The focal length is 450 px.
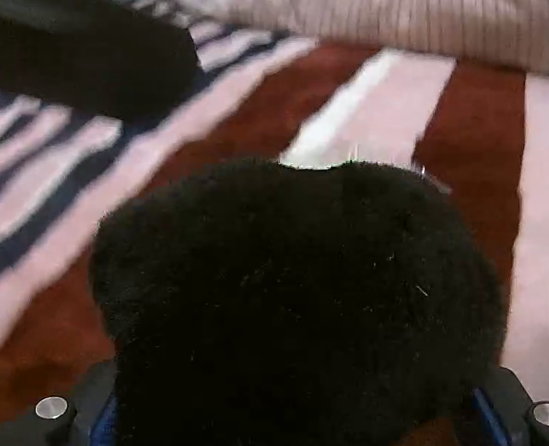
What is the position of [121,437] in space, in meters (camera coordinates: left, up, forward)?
(0.029, -0.041, 0.076)

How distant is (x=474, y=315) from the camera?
0.267ft

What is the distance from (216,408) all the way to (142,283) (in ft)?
0.095

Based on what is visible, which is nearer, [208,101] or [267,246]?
[267,246]

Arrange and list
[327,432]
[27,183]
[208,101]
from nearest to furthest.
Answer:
[327,432], [27,183], [208,101]

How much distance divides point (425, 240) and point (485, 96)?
1.074ft

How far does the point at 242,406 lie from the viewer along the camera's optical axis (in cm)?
7.3

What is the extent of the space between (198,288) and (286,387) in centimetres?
2.4

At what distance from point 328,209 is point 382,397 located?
0.123 feet

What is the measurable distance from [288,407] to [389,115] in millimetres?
292

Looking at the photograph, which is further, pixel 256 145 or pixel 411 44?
pixel 411 44

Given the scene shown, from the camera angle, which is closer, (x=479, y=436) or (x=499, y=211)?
(x=479, y=436)

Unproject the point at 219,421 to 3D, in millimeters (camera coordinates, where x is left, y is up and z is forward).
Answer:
(10, -35, 73)

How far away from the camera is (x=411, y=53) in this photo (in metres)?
0.432

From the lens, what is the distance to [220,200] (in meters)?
0.093

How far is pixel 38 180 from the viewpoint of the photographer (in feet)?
0.986

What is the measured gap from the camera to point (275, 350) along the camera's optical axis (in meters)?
0.076

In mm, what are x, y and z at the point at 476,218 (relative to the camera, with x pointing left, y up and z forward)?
(-115, 2, 239)

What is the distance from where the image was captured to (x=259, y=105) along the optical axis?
1.157 feet

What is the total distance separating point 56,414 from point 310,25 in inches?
19.44

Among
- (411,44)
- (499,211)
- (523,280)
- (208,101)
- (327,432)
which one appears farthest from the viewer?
(411,44)

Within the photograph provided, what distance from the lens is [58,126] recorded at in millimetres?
361

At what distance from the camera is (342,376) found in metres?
0.074
